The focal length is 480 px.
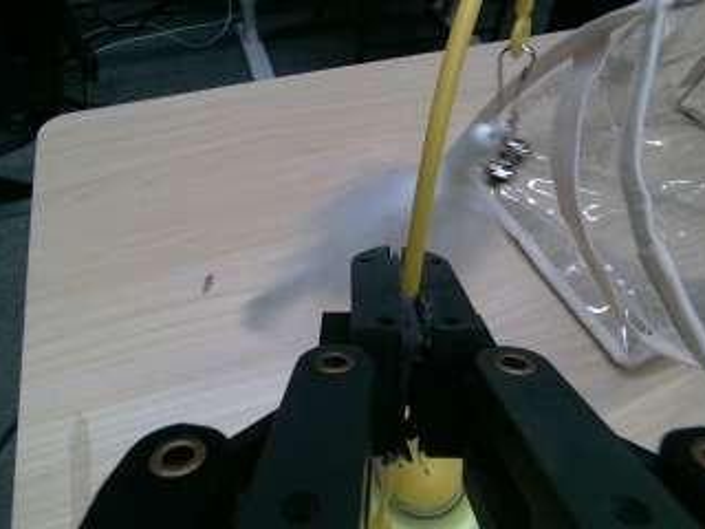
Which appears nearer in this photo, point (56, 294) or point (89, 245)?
point (56, 294)

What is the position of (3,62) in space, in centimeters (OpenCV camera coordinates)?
(-87.6, -50.6, 119.5)

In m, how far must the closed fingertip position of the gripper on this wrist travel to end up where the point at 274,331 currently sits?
0.19

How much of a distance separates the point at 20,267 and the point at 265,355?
3.451 ft

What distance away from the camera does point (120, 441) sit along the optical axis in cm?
24.9

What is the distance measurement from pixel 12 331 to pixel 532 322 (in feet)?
3.47

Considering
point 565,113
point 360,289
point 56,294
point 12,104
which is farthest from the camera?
point 12,104

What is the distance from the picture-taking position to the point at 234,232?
1.109ft

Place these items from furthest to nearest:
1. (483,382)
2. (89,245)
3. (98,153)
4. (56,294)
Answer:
(98,153) → (89,245) → (56,294) → (483,382)

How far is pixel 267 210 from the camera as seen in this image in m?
0.35

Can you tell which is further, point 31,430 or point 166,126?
point 166,126

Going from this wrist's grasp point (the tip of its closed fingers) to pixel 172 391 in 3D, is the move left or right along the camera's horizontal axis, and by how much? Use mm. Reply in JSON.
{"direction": "left", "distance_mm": 110}

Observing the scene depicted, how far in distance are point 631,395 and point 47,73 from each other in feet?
5.40

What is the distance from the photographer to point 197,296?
0.30 meters

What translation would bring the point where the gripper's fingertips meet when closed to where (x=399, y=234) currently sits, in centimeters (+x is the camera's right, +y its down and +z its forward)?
(2.4, -2.9, 22.7)

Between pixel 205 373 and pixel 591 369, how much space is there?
0.23 meters

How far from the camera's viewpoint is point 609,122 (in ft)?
1.39

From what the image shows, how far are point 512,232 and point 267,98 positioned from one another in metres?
0.25

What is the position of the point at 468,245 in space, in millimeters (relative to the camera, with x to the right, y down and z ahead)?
(81, -13, 336)

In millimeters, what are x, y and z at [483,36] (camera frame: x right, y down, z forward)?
(470, -817, 1703)

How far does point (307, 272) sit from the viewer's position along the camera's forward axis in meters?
0.32

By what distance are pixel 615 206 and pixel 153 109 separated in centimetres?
39.3

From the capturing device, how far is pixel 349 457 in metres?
0.05

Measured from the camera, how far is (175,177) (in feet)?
1.21

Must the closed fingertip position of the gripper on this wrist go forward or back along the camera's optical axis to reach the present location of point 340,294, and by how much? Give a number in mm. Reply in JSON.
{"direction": "forward", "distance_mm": 196}

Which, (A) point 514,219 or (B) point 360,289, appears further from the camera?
(A) point 514,219

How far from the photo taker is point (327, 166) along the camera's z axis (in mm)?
382
